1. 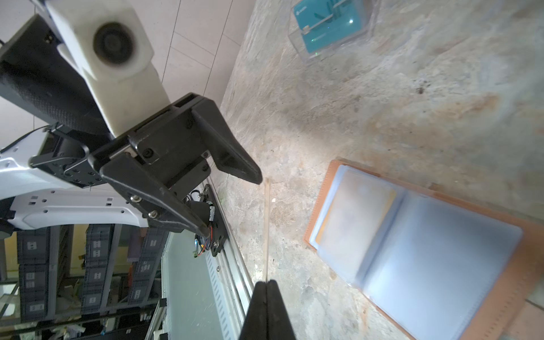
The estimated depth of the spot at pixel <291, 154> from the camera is 300 millimetres.
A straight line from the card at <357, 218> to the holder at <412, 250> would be 47 millimetres long.
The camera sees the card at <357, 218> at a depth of 186 millimetres.
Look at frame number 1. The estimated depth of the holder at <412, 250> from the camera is 152 millimetres.
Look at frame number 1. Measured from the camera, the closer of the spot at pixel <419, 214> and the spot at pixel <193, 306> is the spot at pixel <419, 214>.
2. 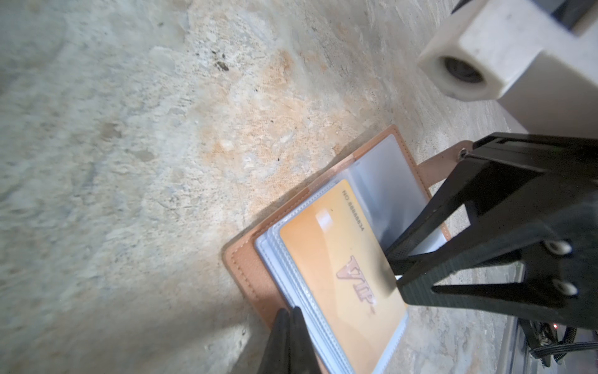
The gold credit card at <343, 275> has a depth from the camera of 108 millimetres.
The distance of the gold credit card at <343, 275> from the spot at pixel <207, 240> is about 69 millimetres.
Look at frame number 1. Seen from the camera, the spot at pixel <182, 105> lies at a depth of 173 millimetres.
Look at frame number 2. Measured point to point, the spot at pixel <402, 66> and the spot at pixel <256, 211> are 233 millimetres apart.
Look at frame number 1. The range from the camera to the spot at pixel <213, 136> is 163 millimetres.
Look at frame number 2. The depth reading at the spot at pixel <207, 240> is 90 millimetres.
